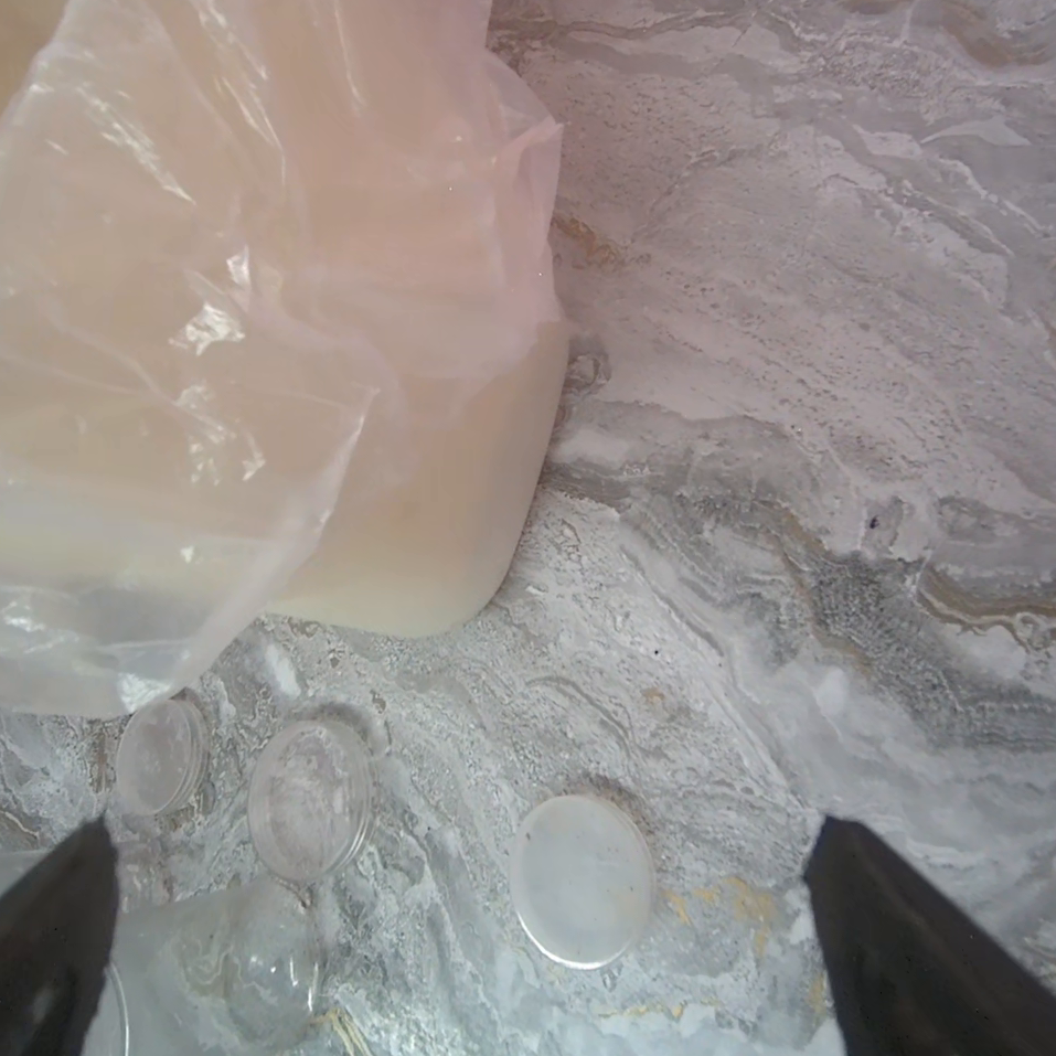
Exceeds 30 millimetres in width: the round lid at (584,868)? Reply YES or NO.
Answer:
YES
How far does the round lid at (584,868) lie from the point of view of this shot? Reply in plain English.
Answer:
The camera sees the round lid at (584,868) at a depth of 293 millimetres.
